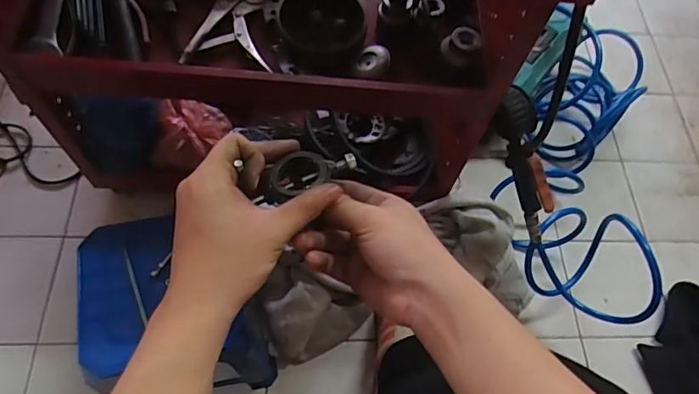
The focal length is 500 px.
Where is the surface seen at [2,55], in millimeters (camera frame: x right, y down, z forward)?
(-445, -181, 636)

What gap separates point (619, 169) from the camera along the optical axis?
114.0 centimetres

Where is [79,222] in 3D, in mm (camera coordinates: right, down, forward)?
(-539, 52, 992)

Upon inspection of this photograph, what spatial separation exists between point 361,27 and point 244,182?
0.471 meters

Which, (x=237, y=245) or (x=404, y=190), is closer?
(x=237, y=245)

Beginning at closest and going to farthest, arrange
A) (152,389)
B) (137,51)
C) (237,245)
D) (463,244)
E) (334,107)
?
(152,389) < (237,245) < (137,51) < (463,244) < (334,107)

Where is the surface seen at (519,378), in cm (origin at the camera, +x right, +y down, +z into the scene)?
(11.1, 11.8, 32.4)

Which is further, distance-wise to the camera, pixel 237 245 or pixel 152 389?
pixel 237 245

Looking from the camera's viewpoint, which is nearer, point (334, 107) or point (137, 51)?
point (137, 51)

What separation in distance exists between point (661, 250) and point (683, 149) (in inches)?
15.36

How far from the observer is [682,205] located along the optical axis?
1150 millimetres

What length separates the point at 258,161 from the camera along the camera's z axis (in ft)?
1.197

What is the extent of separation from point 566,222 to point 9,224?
44.39 inches

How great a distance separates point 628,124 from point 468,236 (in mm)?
577

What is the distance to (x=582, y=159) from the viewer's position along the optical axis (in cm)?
108.2

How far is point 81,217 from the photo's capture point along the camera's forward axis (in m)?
0.996

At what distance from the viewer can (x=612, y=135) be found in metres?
1.210

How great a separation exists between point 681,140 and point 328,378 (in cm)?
107.3

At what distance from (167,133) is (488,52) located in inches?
22.96

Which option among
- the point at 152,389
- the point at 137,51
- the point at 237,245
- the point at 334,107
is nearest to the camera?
the point at 152,389

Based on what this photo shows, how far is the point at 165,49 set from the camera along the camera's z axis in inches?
29.60

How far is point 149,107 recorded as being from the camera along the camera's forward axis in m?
0.875

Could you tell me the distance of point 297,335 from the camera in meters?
0.866
